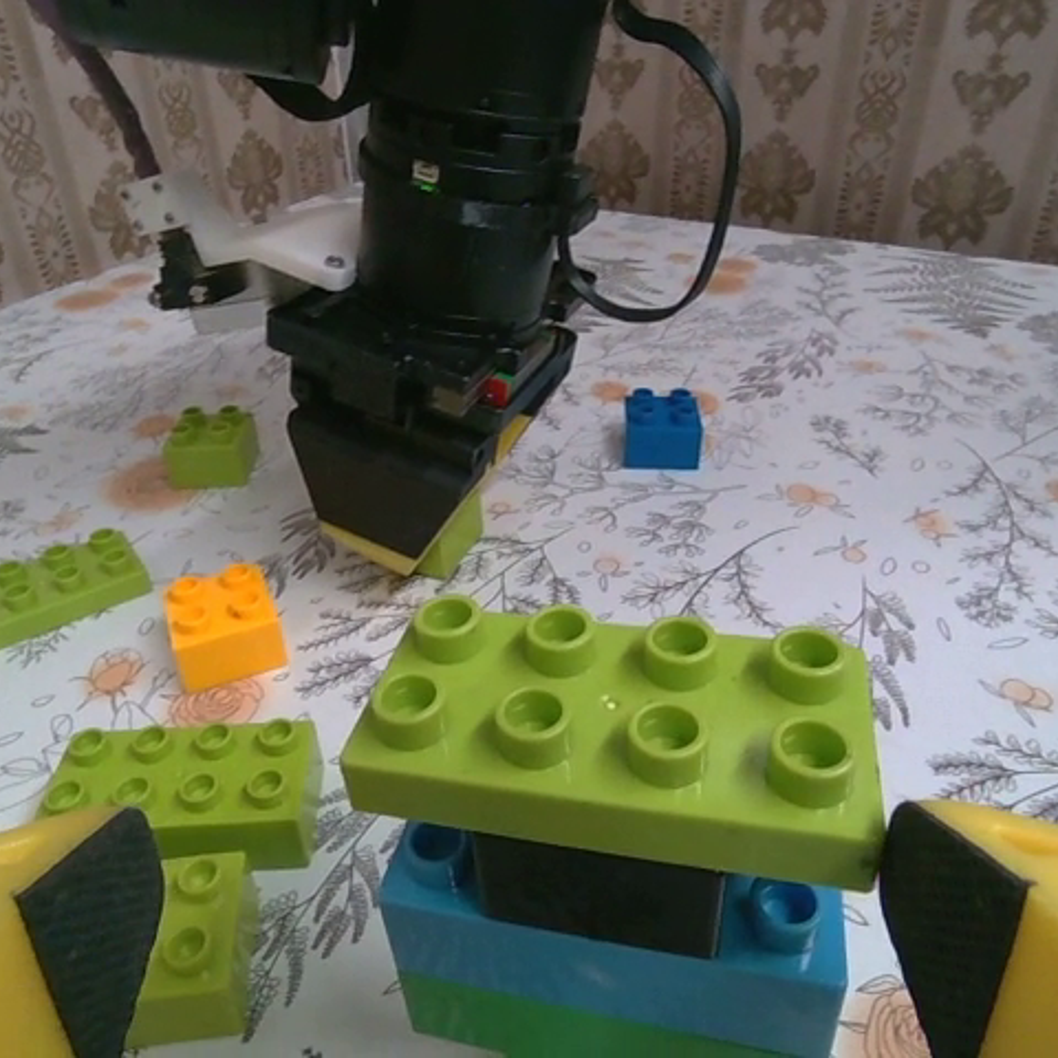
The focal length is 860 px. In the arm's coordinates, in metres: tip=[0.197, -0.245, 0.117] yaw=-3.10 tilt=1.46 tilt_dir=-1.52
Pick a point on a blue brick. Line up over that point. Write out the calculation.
Blue brick: pixel (664, 428)
Going straight down, the gripper lands: below the image
Error right in the image ~ 0.060 m
Error up in the image ~ 0.260 m
Image right, in the arm's axes = (cos(yaw), sin(yaw)) = (cos(-3.10), sin(-3.10)) = (-0.999, -0.042)
Image up, in the arm's axes = (-sin(yaw), cos(yaw)) = (0.042, -0.999)
Move = error right * image right + error up * image up = 0.060 * (-0.999, -0.042) + 0.260 * (0.042, -0.999) = (-0.049, -0.262) m
Target = tip + move = (0.197, -0.245) + (-0.049, -0.262) = (0.148, -0.507) m
Distance to move = sqrt((-0.049)**2 + (-0.262)**2) = 0.267 m
Lined up before moving (within 0.02 m)? 0.267 >= 0.02, so no
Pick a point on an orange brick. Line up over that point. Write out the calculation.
Orange brick: pixel (223, 624)
Going straight down, the gripper lands: below the image
Error right in the image ~ -0.090 m
Error up in the image ~ 0.142 m
Image right, in the arm's axes = (cos(yaw), sin(yaw)) = (cos(-3.10), sin(-3.10)) = (-0.999, -0.042)
Image up, in the arm's axes = (-sin(yaw), cos(yaw)) = (0.042, -0.999)
Move = error right * image right + error up * image up = -0.090 * (-0.999, -0.042) + 0.142 * (0.042, -0.999) = (0.096, -0.138) m
Target = tip + move = (0.197, -0.245) + (0.096, -0.138) = (0.293, -0.383) m
Distance to move = sqrt(0.096**2 + (-0.138)**2) = 0.168 m
Lined up before moving (within 0.02 m)? 0.168 >= 0.02, so no
